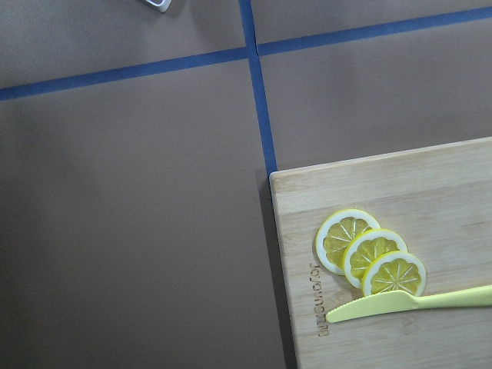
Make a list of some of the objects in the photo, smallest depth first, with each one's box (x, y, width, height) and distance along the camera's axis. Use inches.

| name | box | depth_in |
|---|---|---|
| yellow lemon slice | [342, 228, 65, 60] | 12.0 |
| yellow lemon slice | [314, 209, 66, 66] | 12.2 |
| yellow lemon slice | [361, 251, 66, 45] | 12.2 |
| wooden cutting board | [270, 138, 222, 231] | 12.2 |
| light green plastic knife | [326, 285, 166, 38] | 12.3 |

